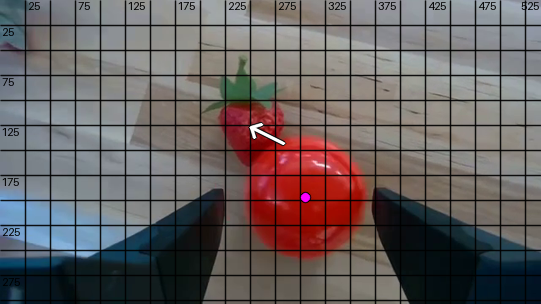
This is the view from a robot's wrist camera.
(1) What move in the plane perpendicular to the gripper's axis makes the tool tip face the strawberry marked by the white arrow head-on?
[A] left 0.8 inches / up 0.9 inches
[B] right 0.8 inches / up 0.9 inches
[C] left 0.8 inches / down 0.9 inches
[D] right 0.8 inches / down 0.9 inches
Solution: [A]
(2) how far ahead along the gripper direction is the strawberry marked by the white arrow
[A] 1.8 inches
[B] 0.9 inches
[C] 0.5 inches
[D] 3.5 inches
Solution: [B]
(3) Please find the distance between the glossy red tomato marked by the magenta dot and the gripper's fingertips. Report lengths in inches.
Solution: 0.2 inches.
